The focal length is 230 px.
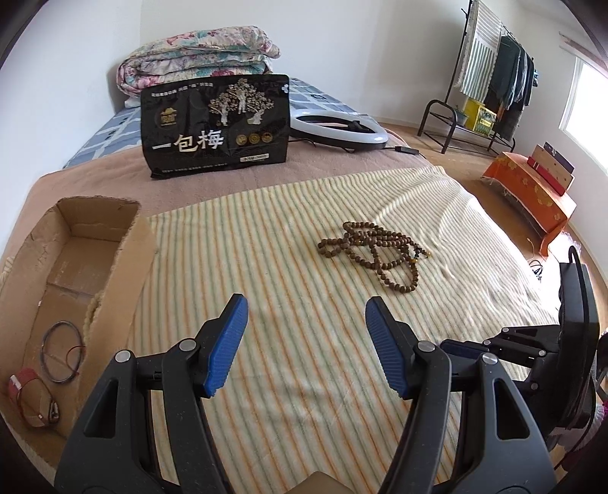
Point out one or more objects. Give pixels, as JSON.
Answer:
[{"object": "wire bangle", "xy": [63, 352]}]

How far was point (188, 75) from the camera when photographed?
736 mm

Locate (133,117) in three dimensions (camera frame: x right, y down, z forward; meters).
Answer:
(-0.638, -0.456, 0.609)

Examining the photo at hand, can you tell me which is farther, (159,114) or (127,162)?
(127,162)

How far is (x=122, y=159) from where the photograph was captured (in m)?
0.351

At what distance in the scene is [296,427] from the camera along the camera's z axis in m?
0.130

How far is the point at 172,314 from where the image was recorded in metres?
0.177

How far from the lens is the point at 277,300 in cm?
20.3

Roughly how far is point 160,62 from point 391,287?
44.59 inches

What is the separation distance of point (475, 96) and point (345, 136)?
1.948 m

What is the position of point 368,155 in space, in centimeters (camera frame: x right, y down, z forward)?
(12.9, -16.9, 44.2)

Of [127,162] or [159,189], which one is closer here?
[159,189]

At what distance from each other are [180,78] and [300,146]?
79.3 centimetres

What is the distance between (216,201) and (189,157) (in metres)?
0.103

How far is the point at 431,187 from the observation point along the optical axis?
38.0 cm

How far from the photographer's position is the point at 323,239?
255mm

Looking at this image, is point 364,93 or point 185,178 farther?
point 364,93

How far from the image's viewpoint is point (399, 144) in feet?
1.744
